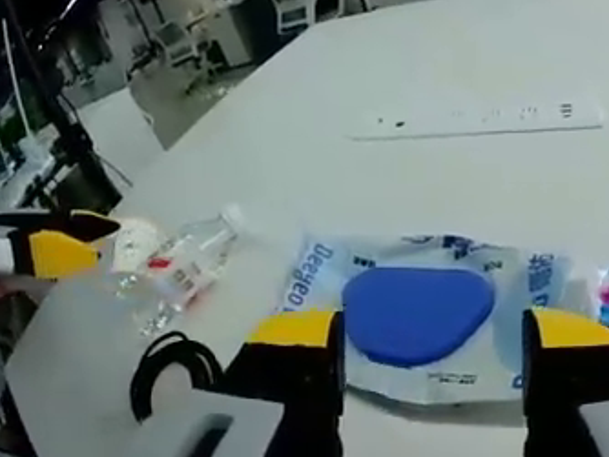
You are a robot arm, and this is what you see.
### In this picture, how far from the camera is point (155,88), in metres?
4.681 metres

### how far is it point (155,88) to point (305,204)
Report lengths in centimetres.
503.8 centimetres

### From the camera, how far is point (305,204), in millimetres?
417 millimetres

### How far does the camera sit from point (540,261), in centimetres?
20.0 centimetres

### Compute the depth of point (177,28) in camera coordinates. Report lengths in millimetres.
4140 millimetres

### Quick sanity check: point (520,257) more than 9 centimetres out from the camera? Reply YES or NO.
YES

